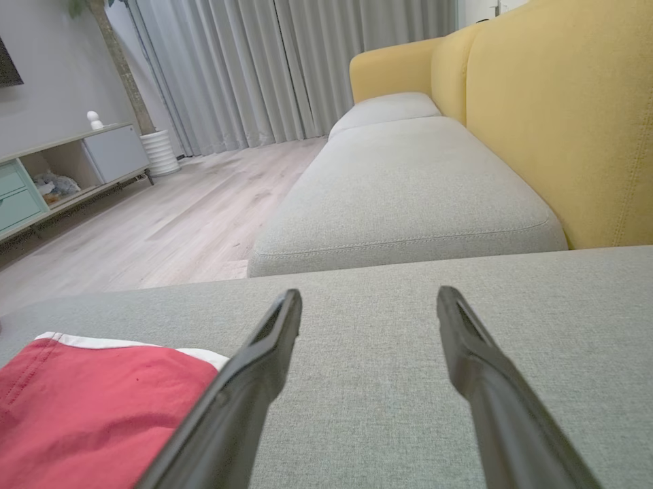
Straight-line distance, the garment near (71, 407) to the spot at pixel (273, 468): 0.14 m.
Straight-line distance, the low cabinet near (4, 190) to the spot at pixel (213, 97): 2.26 m.
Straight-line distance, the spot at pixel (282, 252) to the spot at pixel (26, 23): 3.13 m.
